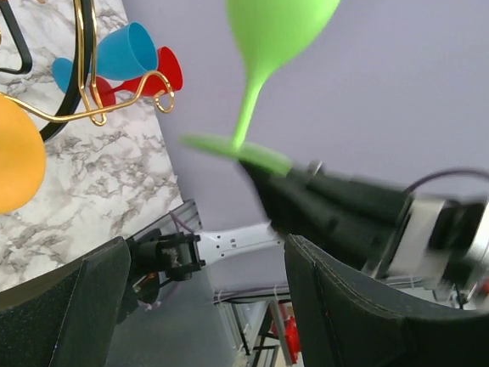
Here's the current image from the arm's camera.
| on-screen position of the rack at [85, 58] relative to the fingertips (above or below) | Above. |
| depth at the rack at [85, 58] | 26.5cm. |
